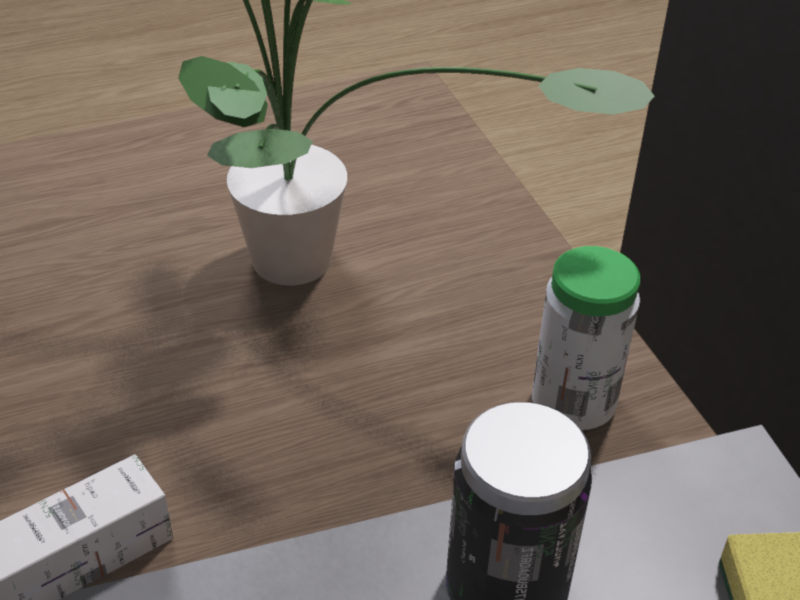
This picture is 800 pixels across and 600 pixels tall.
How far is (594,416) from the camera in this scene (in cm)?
79.2

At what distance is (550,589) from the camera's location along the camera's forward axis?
2.148 ft

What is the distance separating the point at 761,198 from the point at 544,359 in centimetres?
49.6

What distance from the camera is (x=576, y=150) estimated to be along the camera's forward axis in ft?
7.144

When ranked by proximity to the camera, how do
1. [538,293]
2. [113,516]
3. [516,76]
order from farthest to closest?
[538,293]
[516,76]
[113,516]

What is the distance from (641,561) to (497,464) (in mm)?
170

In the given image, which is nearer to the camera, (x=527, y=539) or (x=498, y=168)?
(x=527, y=539)

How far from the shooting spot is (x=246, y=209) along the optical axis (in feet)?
2.807

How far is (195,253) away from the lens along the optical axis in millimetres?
937

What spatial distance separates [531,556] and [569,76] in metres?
0.298

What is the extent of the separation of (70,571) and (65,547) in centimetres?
2.3

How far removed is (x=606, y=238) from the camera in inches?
78.30

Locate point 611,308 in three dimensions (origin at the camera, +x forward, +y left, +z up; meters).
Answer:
(0.726, -0.132, -0.005)

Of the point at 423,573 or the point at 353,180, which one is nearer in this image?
the point at 423,573

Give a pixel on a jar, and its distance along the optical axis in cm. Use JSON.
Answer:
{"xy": [518, 505], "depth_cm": 60.0}

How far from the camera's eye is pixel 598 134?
2.217 m

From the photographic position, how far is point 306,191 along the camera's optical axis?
866 millimetres

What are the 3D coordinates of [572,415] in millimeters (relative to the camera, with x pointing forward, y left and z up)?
(790, -117, -78)
